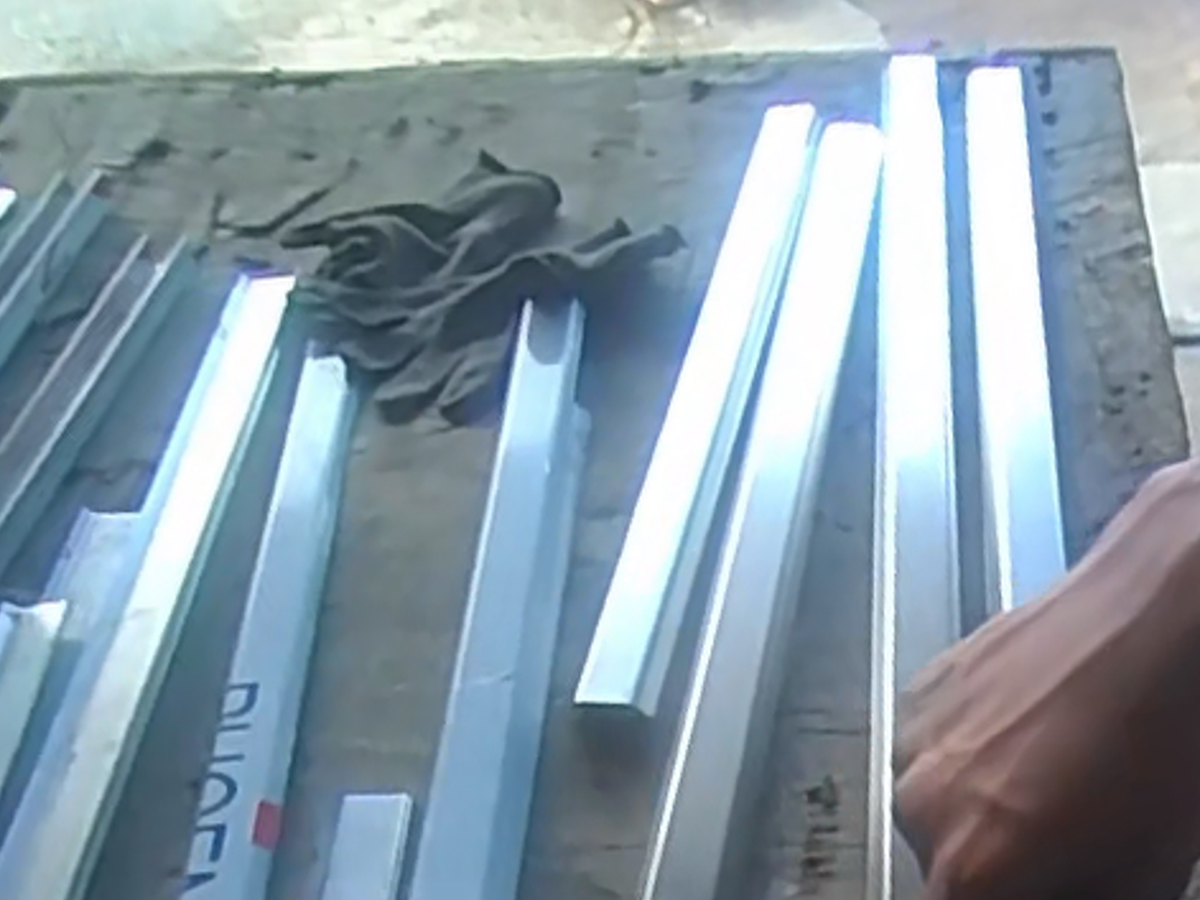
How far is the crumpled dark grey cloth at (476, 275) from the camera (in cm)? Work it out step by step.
Endpoints: (383, 419), (620, 220)
Real size ≈ 20.2 cm
Apparent size = √((620 - 383)² + (419 - 220)²) = 309 px
Focal length ≈ 1450 px
Depth = focal length · real size / apparent size = 1450 · 20.2 / 309 = 94.8 cm
